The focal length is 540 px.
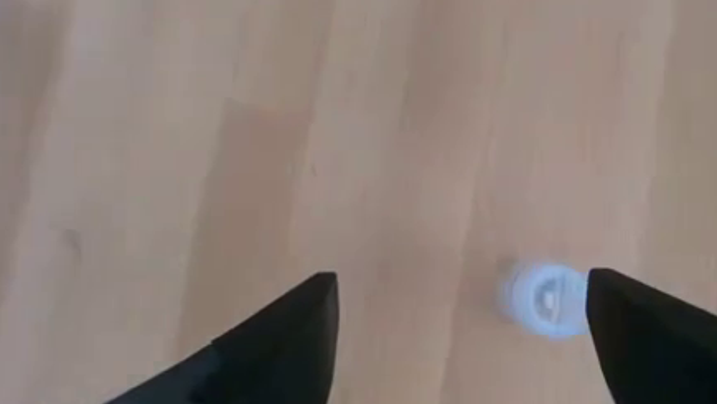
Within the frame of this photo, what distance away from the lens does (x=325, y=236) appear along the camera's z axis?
0.290 m

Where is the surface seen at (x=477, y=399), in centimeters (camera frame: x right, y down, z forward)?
(6.3, 10.4, 27.5)

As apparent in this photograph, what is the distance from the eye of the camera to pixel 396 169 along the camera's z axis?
0.290 meters

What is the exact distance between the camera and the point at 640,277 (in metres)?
0.273

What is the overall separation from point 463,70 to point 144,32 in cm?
17.9

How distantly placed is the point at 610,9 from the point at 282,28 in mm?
185

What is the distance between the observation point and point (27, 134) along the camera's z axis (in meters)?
0.309

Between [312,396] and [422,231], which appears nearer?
[312,396]

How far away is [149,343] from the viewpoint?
0.292m

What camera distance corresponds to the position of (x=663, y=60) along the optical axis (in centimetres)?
28.4

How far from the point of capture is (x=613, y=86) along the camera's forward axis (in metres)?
0.284

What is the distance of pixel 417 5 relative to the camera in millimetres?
298

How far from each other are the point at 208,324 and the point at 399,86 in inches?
6.45

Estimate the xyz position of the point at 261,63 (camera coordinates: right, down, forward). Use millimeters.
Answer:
(-53, -77, 302)

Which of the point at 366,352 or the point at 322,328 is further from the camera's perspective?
the point at 366,352

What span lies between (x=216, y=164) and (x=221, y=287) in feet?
0.219

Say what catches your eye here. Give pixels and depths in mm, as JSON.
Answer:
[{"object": "single white-capped bottle", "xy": [544, 297], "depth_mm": 233}]
